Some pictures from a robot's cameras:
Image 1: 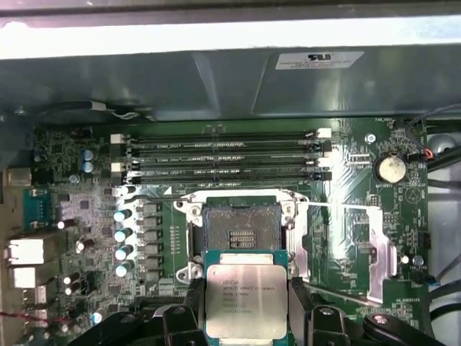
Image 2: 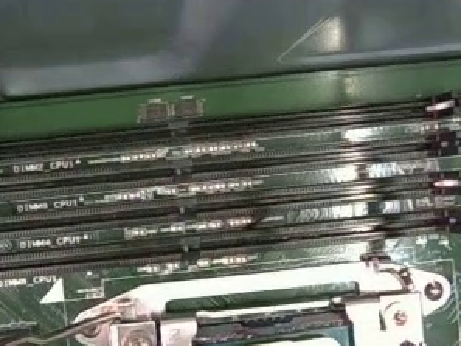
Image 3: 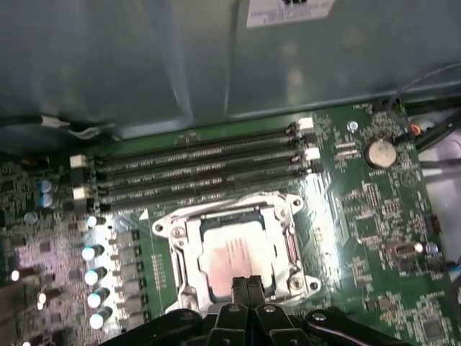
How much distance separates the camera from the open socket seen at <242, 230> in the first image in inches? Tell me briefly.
Maybe 8.6 inches.
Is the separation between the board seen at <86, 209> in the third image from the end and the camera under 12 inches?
yes
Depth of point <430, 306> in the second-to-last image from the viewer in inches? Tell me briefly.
About 7.0 inches.
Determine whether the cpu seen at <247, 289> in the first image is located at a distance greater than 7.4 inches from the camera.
no
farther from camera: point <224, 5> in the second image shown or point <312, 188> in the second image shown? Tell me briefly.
Farther: point <312, 188> in the second image shown
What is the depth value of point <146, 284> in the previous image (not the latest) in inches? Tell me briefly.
6.5 inches or so.
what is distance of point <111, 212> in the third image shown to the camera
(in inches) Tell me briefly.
Maybe 7.5 inches.
